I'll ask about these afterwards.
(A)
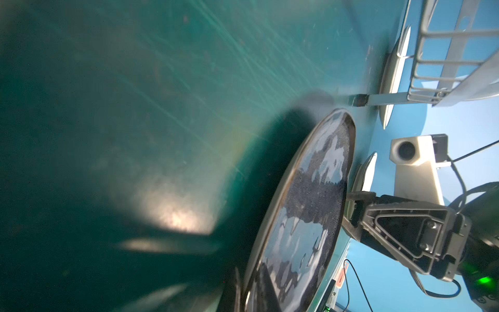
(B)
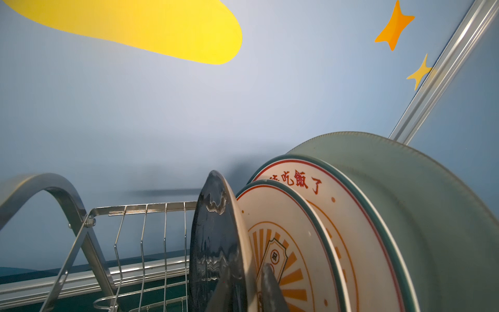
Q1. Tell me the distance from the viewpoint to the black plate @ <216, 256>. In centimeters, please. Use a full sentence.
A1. Looking through the camera, the black plate @ <216, 256> is about 12.7 centimetres away.

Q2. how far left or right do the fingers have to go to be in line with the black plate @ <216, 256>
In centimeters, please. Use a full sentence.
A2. Measured sideways from the fingers, the position of the black plate @ <216, 256> is 2.0 centimetres left.

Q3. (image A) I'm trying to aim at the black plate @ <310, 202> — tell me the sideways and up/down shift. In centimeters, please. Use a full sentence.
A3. The in-plane displacement between the gripper axis and the black plate @ <310, 202> amounts to 5.4 centimetres right and 0.4 centimetres up.

